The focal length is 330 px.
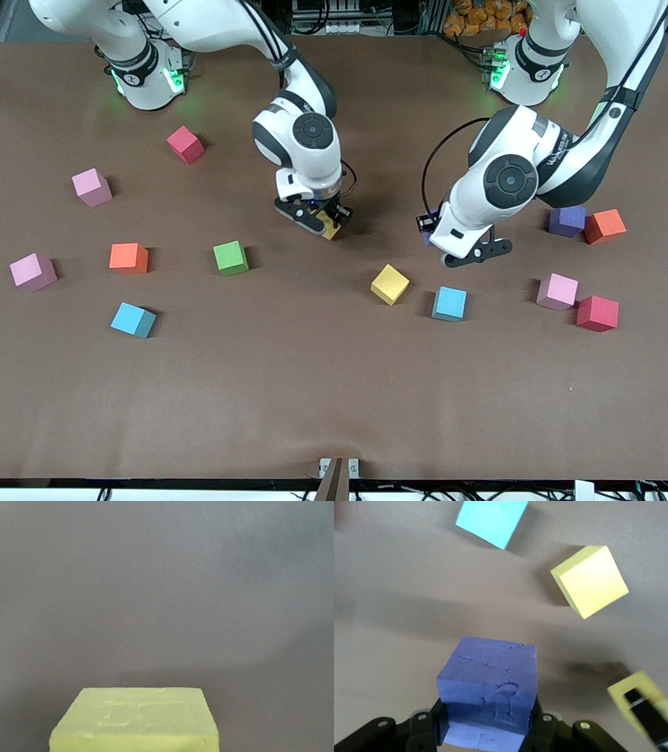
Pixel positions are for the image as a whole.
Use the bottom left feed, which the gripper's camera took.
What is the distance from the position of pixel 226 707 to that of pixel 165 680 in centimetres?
4.2

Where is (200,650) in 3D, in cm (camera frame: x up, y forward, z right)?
(-1.5, 19.8, 2.0)

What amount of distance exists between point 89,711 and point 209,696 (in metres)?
0.087

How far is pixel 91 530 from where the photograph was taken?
196 millimetres

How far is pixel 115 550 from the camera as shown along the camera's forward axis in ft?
0.645

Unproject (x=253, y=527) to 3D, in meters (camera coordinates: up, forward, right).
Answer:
(0.058, 0.194, 0.051)

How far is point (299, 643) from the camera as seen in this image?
7.74 inches

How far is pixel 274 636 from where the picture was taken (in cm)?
19.7

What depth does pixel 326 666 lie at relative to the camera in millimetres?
197

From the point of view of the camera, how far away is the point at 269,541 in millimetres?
194

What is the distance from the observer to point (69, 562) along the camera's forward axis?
198mm

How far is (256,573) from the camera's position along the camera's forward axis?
195 millimetres

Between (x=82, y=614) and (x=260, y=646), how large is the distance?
0.110 meters

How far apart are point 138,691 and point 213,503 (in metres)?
0.116

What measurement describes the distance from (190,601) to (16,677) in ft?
0.391

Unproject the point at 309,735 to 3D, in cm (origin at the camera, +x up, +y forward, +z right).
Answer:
(-6.8, 19.9, 8.8)

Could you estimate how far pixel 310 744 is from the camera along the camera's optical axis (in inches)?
7.85

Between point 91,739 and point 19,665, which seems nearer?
point 91,739

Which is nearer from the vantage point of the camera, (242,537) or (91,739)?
(91,739)
